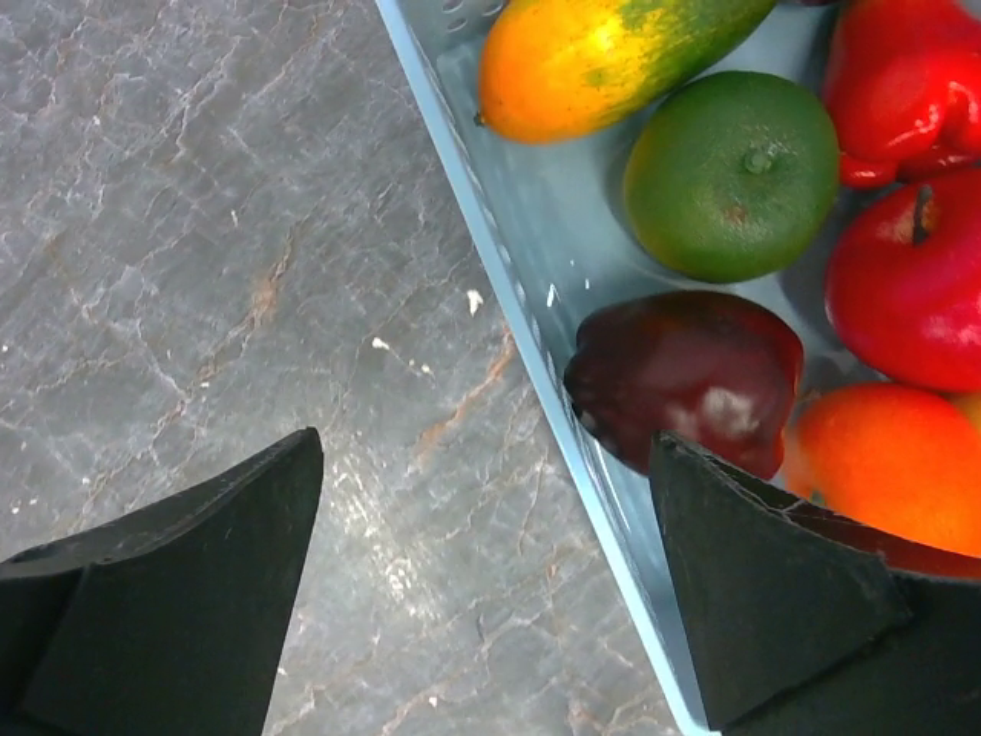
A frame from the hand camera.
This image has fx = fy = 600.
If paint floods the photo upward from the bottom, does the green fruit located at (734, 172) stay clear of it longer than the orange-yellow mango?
no
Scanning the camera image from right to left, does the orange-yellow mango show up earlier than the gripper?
yes
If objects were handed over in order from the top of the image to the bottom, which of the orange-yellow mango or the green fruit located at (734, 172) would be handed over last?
the green fruit
